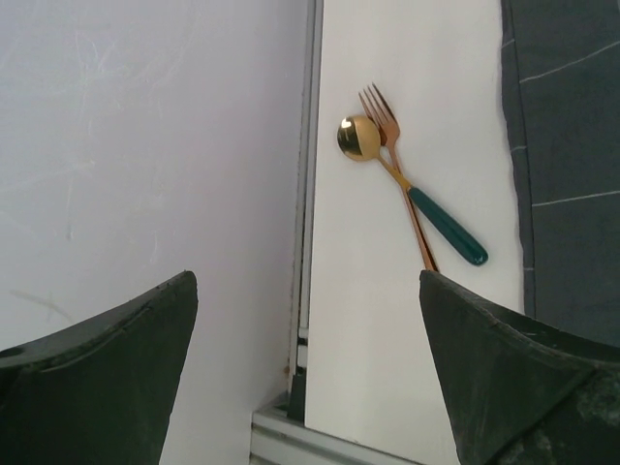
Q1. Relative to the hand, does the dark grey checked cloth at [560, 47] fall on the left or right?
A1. right

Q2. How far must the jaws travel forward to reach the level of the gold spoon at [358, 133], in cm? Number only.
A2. 21.3

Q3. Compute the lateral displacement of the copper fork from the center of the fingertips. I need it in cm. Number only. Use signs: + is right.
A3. 6.8

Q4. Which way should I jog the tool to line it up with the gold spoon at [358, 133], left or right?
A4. right

